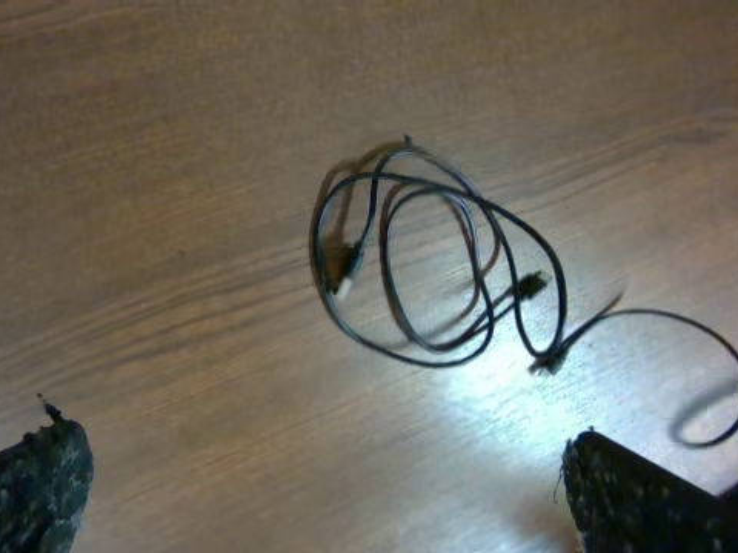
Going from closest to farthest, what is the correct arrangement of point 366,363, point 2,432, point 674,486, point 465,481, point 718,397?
point 674,486 < point 2,432 < point 366,363 < point 465,481 < point 718,397

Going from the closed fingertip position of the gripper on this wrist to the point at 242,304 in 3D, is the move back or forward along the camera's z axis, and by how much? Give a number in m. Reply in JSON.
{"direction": "forward", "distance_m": 0.173}

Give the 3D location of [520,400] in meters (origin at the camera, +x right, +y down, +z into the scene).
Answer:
(0.105, 0.086, 0.353)

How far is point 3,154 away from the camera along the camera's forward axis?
21.4cm

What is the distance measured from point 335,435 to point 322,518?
56 millimetres

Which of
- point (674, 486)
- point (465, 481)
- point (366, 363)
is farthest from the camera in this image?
point (465, 481)

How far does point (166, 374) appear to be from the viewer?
259 mm

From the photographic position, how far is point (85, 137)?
0.740 ft

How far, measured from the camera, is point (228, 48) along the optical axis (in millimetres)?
243

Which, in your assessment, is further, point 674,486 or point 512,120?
point 512,120

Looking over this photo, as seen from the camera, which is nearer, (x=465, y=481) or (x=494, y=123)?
(x=494, y=123)

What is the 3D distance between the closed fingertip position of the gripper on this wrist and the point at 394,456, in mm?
242

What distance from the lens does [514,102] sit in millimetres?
311

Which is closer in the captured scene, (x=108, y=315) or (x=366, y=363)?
(x=108, y=315)

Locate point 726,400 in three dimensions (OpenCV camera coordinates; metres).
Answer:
(0.304, 0.106, 0.440)

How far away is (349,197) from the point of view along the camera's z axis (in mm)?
281

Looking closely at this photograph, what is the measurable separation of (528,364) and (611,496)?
0.28 m

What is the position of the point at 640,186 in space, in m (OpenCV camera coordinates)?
(0.190, -0.063, 0.361)

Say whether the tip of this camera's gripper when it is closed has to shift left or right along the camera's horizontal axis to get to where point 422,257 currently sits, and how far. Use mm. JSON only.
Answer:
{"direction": "right", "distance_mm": 38}

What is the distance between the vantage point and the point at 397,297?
11.92 inches

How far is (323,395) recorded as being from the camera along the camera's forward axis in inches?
11.64

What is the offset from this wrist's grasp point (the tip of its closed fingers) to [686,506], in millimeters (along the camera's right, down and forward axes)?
(50, -2, -24)

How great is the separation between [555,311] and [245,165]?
230mm

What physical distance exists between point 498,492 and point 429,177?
23.0 centimetres

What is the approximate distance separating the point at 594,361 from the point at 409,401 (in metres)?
0.15

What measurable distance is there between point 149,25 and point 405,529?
333 millimetres

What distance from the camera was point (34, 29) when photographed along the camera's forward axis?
0.693 ft
